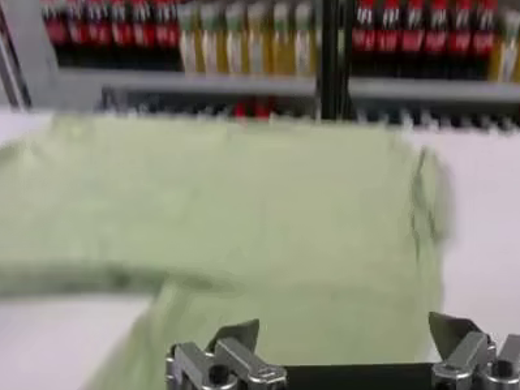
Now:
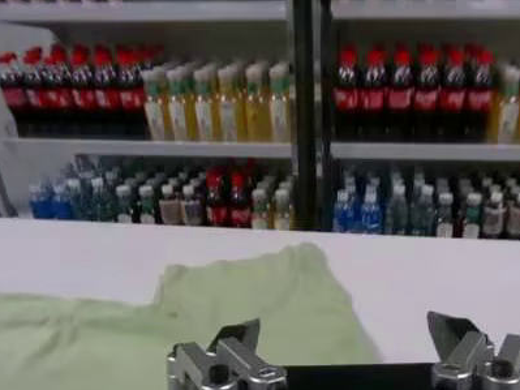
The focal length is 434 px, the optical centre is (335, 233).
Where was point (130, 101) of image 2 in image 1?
[166, 36]
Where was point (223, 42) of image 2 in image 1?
out of view
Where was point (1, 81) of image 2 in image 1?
[44, 15]
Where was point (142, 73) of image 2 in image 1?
[176, 9]
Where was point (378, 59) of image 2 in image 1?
[393, 3]
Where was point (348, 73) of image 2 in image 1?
[366, 16]
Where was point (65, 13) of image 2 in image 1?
out of view
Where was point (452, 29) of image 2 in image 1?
out of view
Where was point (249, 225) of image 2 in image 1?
hidden
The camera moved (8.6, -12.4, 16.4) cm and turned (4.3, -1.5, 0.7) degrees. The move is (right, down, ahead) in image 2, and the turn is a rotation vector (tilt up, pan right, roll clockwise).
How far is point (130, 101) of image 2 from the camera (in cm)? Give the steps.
Match in image 1: (166, 36)
Lens distortion: small
Corrected for the turn = (166, 36) rotated by (-4.3, 1.5, -0.7) degrees = (182, 78)
Shift in x = 182 − 130 = 52 px
Pixels from centre = 182 − 335 = -153 px
Depth = (focal length × move right − pixels from centre × move ahead) / shift = (434 × 8.6 − (-153) × 16.4) / 52 = (3732.4 − (-2509.2)) / 52 = 6241.6 / 52 = 120.0 cm
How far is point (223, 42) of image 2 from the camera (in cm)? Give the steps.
Match in image 1: out of view, so can't triangulate
Depth by eye ≈ 141.5 cm
